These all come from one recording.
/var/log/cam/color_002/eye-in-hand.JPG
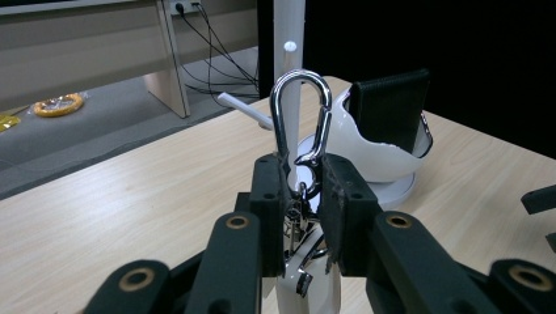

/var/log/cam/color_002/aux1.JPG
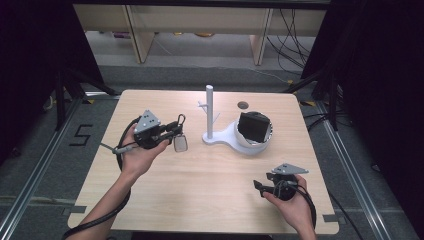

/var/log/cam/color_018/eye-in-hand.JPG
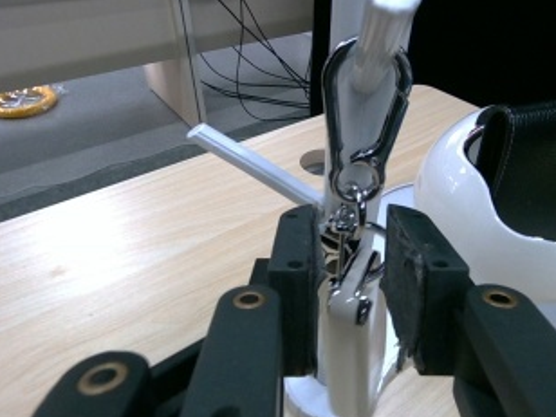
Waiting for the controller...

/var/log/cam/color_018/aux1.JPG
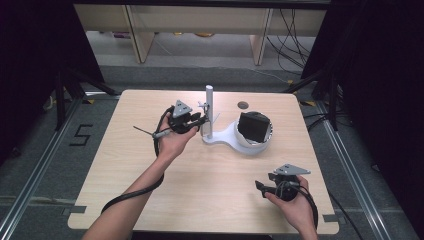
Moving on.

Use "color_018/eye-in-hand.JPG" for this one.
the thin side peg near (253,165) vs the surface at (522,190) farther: The surface at (522,190).
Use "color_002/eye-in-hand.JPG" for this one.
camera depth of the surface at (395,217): 0.073 m.
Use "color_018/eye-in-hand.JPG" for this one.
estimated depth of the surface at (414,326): 0.079 m.
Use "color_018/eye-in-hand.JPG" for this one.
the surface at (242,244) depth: 0.321 m.
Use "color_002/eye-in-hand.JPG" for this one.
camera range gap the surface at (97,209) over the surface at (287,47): 0.197 m.
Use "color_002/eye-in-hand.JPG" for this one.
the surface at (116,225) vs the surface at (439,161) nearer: The surface at (116,225).
